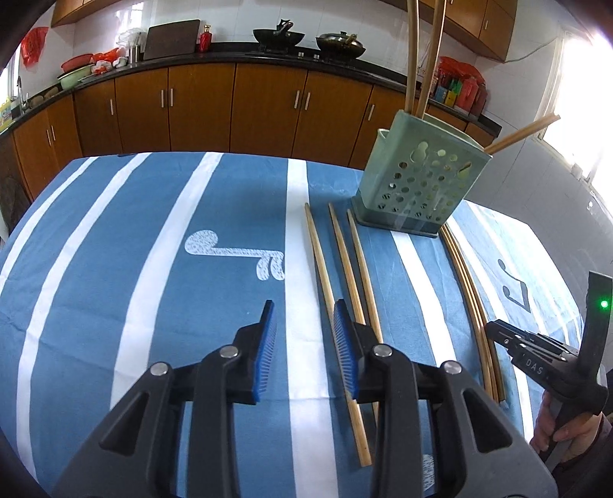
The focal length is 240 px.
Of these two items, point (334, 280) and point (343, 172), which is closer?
point (334, 280)

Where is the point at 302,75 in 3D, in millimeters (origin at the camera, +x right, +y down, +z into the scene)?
(-17, -912, 981)

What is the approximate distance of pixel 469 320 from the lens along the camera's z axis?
0.208 m

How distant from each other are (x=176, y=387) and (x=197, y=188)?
0.832ft

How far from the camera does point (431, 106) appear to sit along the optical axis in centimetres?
113.7

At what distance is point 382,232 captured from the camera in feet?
0.909

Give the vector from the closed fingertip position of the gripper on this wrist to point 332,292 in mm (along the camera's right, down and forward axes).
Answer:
(23, 2, 72)

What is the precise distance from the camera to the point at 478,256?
29.6cm

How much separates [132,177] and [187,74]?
1075mm

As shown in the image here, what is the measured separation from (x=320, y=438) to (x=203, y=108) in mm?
1401

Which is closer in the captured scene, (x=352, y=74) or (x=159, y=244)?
(x=159, y=244)

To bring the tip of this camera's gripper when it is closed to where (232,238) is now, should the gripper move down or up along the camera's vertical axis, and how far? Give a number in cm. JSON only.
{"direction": "up", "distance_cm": 4.6}

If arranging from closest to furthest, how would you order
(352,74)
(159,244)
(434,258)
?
(159,244)
(434,258)
(352,74)

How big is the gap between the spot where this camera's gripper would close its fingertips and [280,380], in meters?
0.059

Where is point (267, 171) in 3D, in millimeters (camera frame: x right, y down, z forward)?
(-54, -111, 317)

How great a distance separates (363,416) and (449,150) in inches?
9.98

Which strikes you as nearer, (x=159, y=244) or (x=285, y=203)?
(x=159, y=244)

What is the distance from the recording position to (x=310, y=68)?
953 millimetres

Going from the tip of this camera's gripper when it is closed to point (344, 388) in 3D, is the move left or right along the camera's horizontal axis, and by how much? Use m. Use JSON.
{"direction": "right", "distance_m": 0.028}

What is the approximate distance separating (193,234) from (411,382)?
22.0 centimetres

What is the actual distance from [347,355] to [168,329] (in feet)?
0.449

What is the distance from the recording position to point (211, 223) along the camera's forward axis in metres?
0.229

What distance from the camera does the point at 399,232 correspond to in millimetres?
285

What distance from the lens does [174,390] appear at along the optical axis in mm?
62

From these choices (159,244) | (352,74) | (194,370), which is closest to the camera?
(194,370)

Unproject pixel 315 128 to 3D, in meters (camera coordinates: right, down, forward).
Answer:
(0.055, -0.701, 1.235)

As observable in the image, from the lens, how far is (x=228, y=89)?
0.980m
